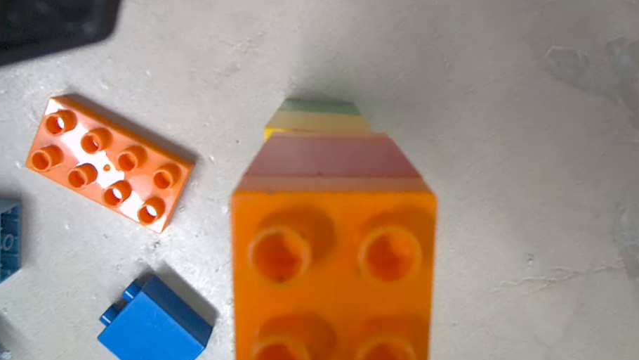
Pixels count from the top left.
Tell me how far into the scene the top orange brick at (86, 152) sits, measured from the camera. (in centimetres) about 20.2 centimeters
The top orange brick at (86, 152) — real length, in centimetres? about 6.3 centimeters
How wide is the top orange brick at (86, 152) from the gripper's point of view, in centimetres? about 3.4 centimeters
